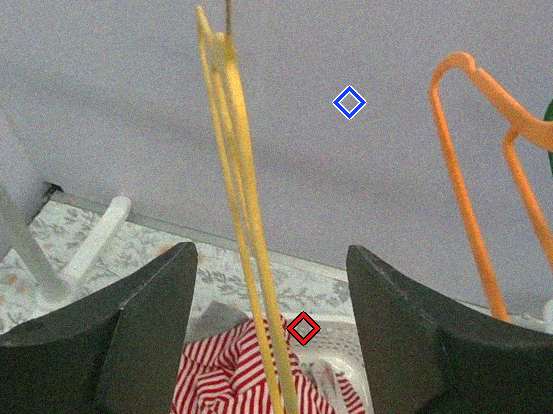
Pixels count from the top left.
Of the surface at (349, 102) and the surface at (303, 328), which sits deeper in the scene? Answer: The surface at (303, 328).
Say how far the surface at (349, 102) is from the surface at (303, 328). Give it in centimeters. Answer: 29.0 cm.
